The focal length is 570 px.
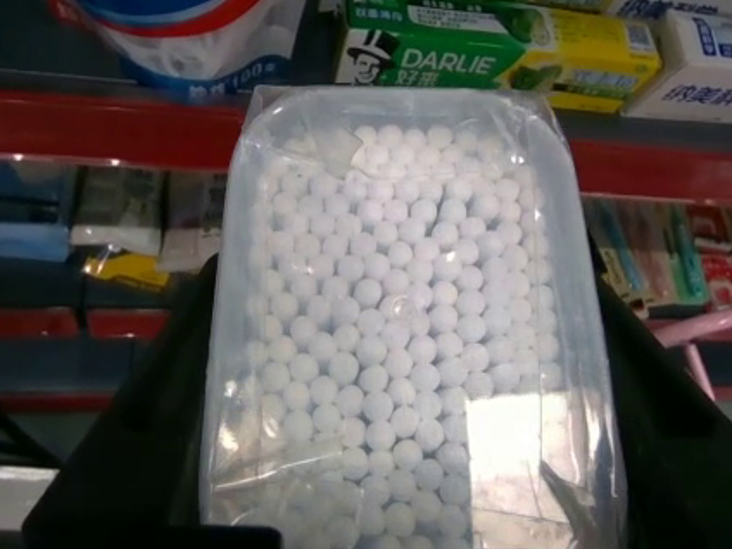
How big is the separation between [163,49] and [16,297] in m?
0.516

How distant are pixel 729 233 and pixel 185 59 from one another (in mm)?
946

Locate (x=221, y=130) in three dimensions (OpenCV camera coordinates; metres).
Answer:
(-0.083, -0.081, 0.319)

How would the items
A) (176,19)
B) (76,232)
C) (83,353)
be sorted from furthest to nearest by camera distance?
(83,353) → (76,232) → (176,19)

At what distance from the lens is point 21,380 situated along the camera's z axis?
987 mm

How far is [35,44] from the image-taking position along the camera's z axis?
0.299 metres

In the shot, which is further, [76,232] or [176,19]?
[76,232]

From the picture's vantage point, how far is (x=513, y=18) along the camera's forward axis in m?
0.325

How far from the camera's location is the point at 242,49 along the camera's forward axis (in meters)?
0.284

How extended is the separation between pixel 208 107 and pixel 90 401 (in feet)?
3.014

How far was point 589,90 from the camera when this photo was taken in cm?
36.1

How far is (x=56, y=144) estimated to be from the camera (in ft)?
1.012

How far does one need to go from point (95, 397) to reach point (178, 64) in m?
0.913

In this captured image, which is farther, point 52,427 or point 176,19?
point 52,427

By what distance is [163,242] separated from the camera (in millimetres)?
679

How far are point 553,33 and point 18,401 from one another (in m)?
1.091

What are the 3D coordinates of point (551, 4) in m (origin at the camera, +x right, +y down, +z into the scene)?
(0.117, -0.172, 0.368)

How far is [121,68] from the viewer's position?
0.988ft

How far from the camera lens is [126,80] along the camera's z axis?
303mm

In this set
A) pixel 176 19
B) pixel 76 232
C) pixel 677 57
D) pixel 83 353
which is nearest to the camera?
pixel 176 19

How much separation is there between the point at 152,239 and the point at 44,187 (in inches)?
5.40

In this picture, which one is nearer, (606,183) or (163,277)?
(606,183)

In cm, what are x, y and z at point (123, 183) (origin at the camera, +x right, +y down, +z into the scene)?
(-29.6, -10.9, 67.6)
